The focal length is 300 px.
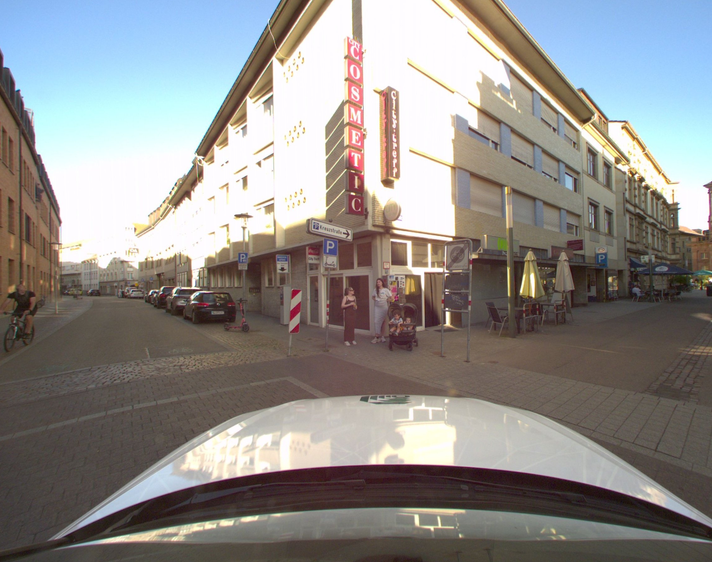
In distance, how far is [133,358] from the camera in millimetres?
7053

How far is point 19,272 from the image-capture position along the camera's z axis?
2227 cm

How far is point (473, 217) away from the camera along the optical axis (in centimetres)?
1127

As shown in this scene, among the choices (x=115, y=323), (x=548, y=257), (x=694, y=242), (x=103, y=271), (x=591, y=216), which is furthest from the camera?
(x=103, y=271)

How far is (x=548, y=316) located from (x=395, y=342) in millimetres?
9555

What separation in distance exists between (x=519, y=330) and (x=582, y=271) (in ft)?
43.3

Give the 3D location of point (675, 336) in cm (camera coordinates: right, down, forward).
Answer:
(937, 161, 817)

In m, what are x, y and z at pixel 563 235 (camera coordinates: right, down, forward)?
(11.87, -2.60, 16.45)

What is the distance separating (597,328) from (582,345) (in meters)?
3.65

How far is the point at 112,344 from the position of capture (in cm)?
900

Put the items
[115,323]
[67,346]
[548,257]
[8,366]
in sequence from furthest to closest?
[115,323], [548,257], [67,346], [8,366]

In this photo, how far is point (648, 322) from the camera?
11.1m

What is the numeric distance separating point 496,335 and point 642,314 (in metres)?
10.9

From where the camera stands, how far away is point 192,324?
14035 mm

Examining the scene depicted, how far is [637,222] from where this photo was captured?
91.5 ft

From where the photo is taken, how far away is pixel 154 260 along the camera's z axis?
5374cm

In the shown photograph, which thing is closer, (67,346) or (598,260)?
(67,346)

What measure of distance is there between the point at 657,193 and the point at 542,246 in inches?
1328

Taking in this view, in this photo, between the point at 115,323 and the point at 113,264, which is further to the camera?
the point at 113,264

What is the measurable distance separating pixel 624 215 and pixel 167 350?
32.4 metres

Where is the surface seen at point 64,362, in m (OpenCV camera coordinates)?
(-6.16, 1.71, 7.06)

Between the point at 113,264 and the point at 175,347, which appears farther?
the point at 113,264

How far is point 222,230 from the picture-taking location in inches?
894
